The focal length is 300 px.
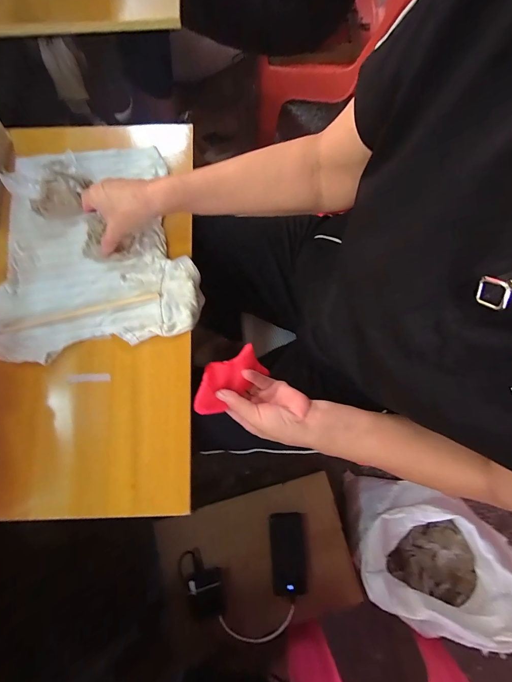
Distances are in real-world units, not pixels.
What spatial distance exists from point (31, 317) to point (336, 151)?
0.45 m

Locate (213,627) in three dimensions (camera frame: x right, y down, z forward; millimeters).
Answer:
(-104, 703, 695)

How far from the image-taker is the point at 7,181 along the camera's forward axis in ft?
1.35

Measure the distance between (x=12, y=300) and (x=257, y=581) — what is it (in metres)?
0.73

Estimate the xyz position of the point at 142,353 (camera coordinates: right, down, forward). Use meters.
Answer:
(-0.161, 0.019, 0.415)

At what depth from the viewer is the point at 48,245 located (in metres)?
0.45

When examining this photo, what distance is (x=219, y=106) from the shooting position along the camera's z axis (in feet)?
3.43

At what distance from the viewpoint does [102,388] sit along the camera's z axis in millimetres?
407

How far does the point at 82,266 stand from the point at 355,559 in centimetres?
84.7

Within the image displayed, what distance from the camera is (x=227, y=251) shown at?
0.48 metres

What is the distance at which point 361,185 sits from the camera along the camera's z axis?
0.28 m

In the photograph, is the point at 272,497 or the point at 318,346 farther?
the point at 272,497

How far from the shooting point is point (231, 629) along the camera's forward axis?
1.920 ft

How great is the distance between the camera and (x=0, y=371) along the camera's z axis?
41.6cm

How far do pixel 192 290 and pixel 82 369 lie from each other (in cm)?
19.1

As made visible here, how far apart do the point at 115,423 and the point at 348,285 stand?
1.129ft

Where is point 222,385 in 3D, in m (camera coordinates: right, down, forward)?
(-0.043, 0.057, 0.372)

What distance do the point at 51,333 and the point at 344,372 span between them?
0.41 meters

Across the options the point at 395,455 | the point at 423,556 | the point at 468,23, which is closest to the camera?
the point at 468,23

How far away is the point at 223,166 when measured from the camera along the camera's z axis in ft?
1.21

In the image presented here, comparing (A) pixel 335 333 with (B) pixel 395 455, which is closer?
(B) pixel 395 455

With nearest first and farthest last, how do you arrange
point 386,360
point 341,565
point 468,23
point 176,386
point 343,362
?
point 468,23 < point 386,360 < point 343,362 < point 176,386 < point 341,565

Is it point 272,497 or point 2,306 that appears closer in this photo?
point 2,306
